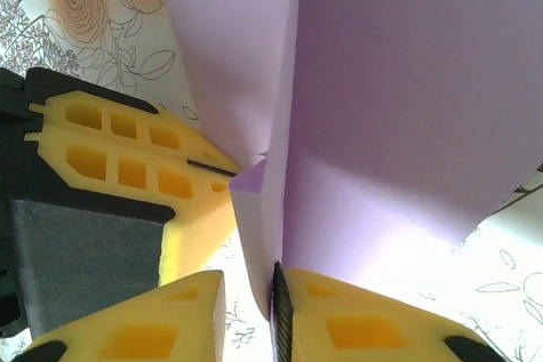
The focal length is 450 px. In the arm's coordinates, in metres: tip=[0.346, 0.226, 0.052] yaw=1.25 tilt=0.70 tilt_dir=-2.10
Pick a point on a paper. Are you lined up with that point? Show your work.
Paper: at (415, 50)
Spot straight below the gripper: (338, 215)
Offset right in the picture: about 0.016 m
Offset up in the picture: about 0.046 m
Picture right, in the arm's axes = (cos(yaw), sin(yaw)) = (cos(1.25), sin(1.25)) = (0.315, 0.949)
Picture up, in the arm's axes = (-sin(yaw), cos(yaw)) = (-0.949, 0.315)
Move = offset right * picture right + offset up * picture up = 0.016 * (0.315, 0.949) + 0.046 * (-0.949, 0.315) = (-0.039, 0.030) m
Target = tip + move = (0.346, 0.226) + (-0.039, 0.030) = (0.307, 0.256) m
Length of the move = sqrt((-0.039)^2 + 0.030^2) = 0.049 m
Lined up (within 0.02 m)? 0.049 >= 0.02, so no
